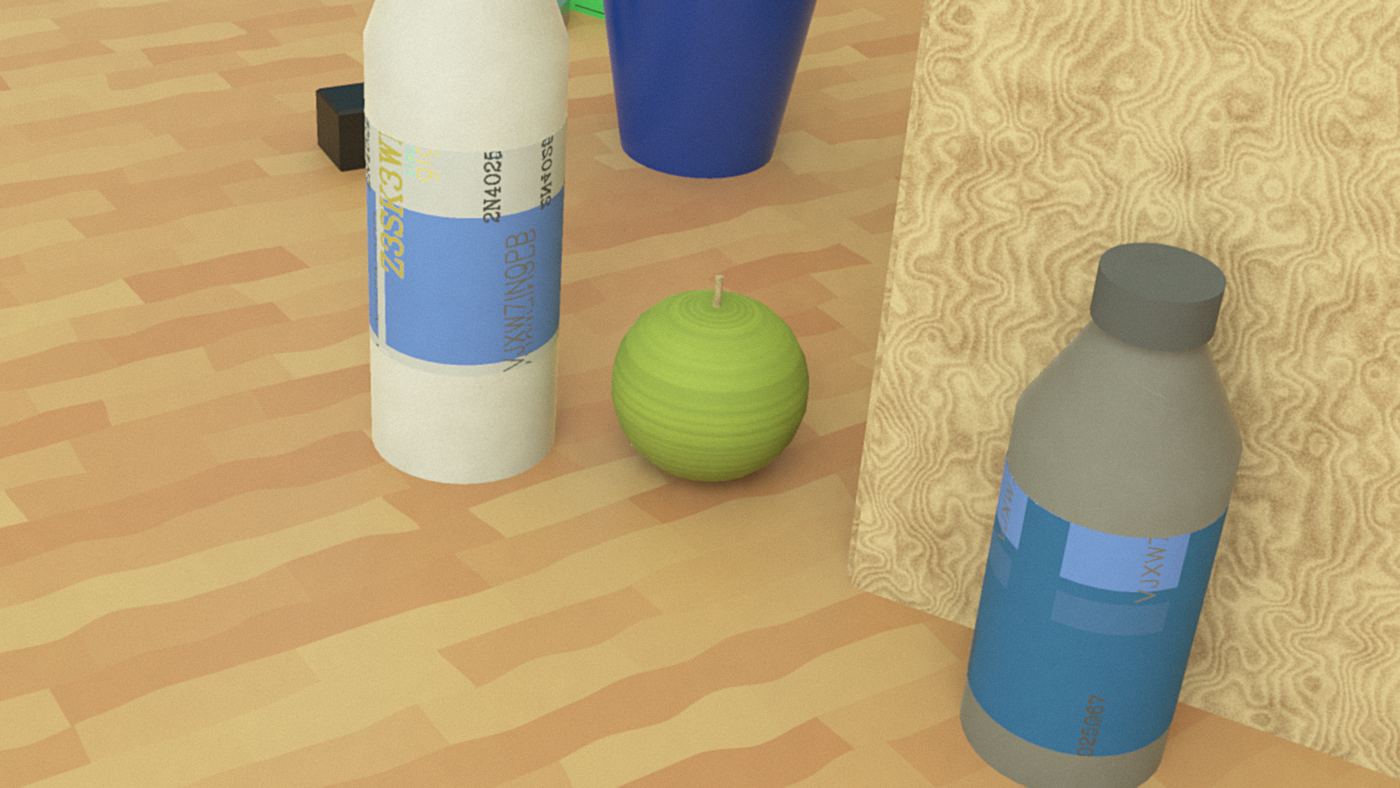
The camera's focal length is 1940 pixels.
Figure out the depth difference between the point at (709, 54) and the closer point at (1367, 434)
In inches, please. A rough figure will do.
=> 11 inches
camera to the point at (1088, 593) distance pls
In inches, please. A rough figure will do.
=> 19 inches
How far would I have to move to get from the point at (1031, 238) to the bottle at pixel (1105, 533) in a straight line? In inches, please. A rough figure will do.
=> 3 inches
What's the as-the-crow-flies distance from the point at (985, 4) to the point at (1088, 593)? In inches, please. A rough figure will do.
=> 6 inches
distance from camera to the bottle at pixel (1105, 533)? In inches, please. A rough figure will do.
=> 18 inches
